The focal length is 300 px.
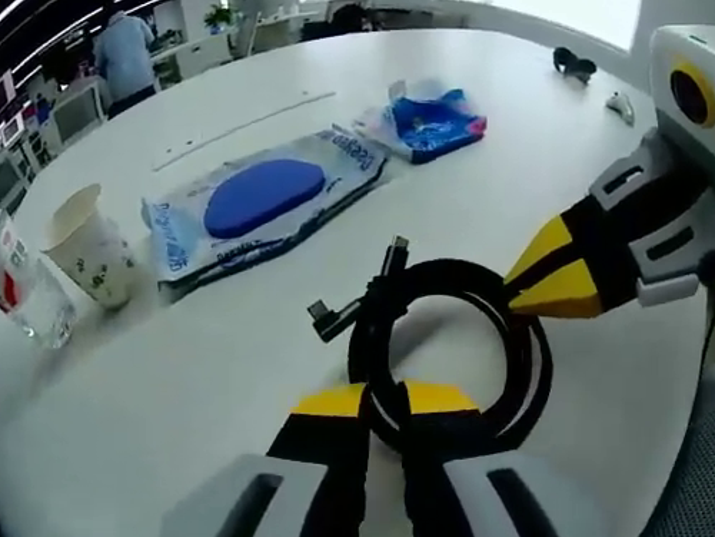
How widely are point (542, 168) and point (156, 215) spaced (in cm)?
38.5

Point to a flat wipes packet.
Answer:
(262, 194)

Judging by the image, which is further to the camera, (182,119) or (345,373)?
(182,119)

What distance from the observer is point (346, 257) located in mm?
208

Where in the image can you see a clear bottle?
(16, 287)

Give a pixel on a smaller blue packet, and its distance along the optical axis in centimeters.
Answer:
(434, 119), 30.6 centimeters

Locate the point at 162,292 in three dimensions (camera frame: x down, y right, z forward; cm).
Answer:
(2.0, -15.0, 19.6)

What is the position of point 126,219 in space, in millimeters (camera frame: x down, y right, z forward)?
(-50, -256, 259)

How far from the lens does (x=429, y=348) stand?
163 mm

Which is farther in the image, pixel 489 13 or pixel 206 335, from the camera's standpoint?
pixel 489 13

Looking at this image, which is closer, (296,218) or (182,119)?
(296,218)

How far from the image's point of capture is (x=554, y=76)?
579 mm

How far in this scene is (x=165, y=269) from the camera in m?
0.186

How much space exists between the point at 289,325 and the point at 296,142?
0.672 ft

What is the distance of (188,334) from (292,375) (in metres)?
0.080

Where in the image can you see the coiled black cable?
[452, 354]

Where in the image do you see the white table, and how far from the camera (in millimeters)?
(173, 375), 156 millimeters

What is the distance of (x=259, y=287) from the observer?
19.7cm

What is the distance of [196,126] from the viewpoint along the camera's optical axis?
1.281 feet

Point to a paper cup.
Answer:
[92, 245]

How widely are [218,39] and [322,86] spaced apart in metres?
2.745

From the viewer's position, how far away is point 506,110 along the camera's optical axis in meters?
0.372

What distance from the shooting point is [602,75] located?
790 millimetres
